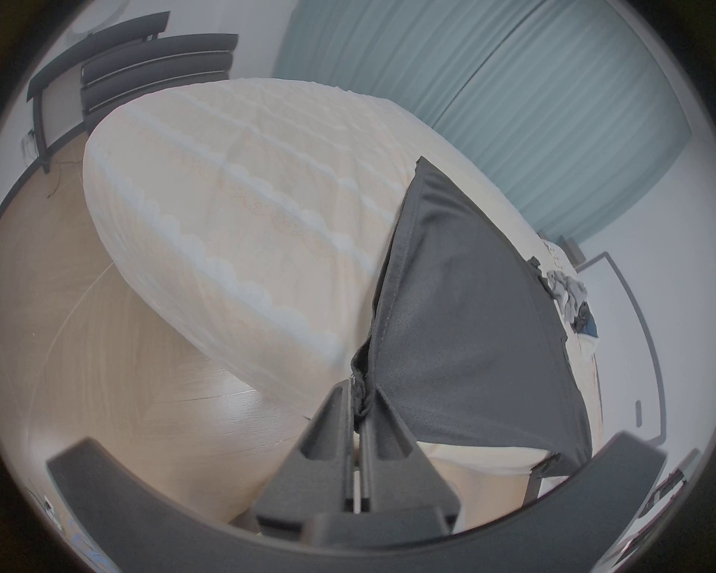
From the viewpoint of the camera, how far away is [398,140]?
15.30 inches

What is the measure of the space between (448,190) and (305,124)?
0.843 ft

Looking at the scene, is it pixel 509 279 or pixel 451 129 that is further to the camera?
pixel 451 129

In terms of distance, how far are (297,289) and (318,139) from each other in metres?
0.231

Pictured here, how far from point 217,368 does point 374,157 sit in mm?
542

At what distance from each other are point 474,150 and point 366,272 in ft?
5.463

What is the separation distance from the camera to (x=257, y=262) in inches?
4.59

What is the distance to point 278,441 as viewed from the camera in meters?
0.361

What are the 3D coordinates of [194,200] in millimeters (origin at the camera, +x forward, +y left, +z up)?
(109, 120, 64)

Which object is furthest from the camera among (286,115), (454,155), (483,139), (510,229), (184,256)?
(483,139)

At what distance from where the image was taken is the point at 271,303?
113mm

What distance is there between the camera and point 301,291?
122mm

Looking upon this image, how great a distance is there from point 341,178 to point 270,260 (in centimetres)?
13.2

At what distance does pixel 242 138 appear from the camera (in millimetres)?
159

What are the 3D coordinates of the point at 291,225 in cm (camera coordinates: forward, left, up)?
(13.9, 5.1, 4.7)

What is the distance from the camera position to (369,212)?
0.191m

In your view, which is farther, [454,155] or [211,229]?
[454,155]

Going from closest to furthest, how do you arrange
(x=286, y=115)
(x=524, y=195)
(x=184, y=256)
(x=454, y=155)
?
(x=184, y=256) → (x=286, y=115) → (x=454, y=155) → (x=524, y=195)

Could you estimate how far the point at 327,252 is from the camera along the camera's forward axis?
0.143 metres

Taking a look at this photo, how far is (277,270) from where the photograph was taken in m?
0.121

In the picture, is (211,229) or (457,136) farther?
(457,136)

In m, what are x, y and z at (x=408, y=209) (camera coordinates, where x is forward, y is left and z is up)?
(0.210, -0.059, 0.089)
